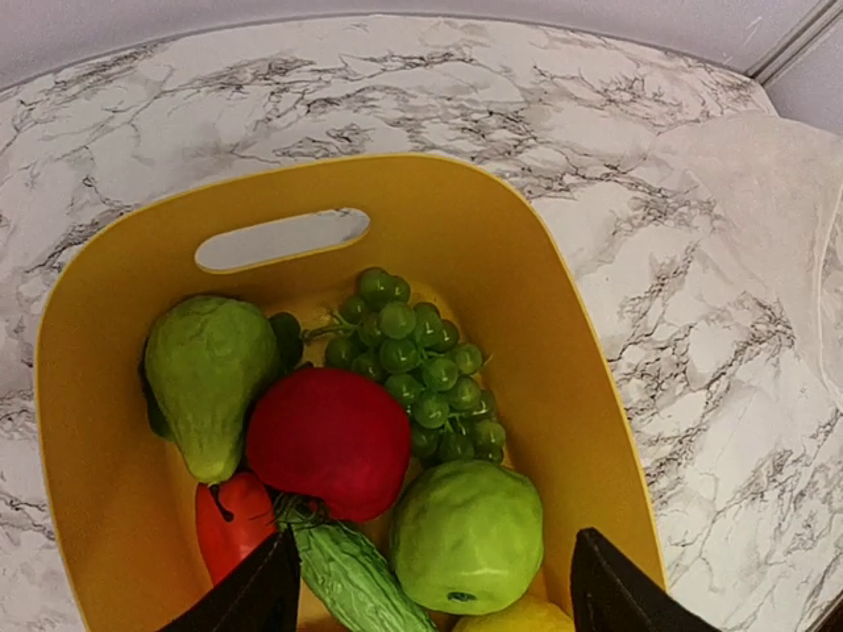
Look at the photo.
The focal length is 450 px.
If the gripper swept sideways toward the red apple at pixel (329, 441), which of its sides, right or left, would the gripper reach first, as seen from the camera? right
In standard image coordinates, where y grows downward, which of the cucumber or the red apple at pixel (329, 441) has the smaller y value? the red apple
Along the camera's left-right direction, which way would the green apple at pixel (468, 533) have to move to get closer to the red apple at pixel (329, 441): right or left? left
